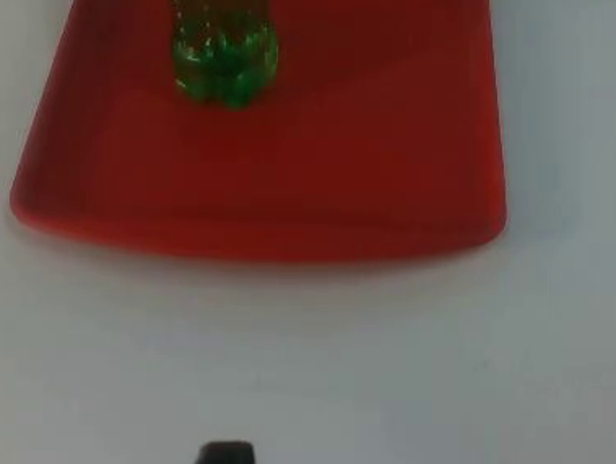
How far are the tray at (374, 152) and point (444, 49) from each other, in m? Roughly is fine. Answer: 0.10 meters
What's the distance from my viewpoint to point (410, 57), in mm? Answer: 601 millimeters
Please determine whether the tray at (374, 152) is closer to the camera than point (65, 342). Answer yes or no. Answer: no
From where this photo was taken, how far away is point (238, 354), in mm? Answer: 466 millimeters
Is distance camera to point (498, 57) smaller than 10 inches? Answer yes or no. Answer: no
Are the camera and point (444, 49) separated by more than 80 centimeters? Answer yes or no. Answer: no
